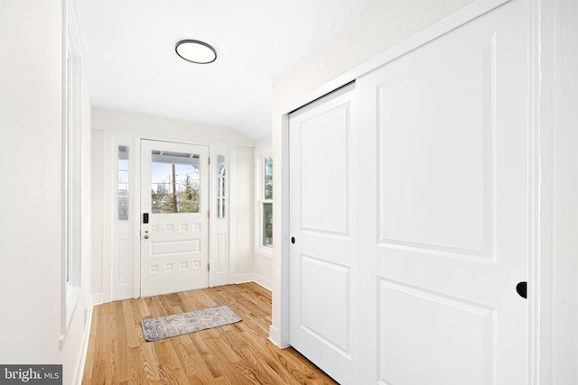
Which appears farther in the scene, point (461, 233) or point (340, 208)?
point (340, 208)

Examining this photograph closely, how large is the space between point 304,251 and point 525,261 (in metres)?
1.47

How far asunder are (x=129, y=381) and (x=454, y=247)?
2.23m

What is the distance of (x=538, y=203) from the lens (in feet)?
3.06

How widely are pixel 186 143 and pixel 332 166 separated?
275cm

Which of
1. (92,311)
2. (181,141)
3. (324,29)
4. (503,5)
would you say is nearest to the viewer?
(503,5)

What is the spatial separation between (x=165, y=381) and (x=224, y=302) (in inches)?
61.8

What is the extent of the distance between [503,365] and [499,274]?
36 centimetres

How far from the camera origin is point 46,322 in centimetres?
104

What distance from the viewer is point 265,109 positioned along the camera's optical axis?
140 inches

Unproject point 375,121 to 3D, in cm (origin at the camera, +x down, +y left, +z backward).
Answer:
(-41, -50, -169)

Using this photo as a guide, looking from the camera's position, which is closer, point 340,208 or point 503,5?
point 503,5

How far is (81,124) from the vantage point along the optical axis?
223cm

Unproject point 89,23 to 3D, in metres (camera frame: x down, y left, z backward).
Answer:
(-1.11, 1.30, -1.92)

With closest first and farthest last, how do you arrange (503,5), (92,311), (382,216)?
(503,5), (382,216), (92,311)

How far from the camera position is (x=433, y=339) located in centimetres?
139

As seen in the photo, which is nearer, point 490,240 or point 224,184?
point 490,240

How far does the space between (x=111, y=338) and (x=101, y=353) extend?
0.28 meters

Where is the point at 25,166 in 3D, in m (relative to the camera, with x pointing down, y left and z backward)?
(-0.07, 0.74, -0.83)

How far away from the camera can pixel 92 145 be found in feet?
11.7

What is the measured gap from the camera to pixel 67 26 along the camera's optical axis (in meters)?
1.58

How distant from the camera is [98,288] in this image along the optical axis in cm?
354

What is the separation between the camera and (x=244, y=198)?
4535 mm
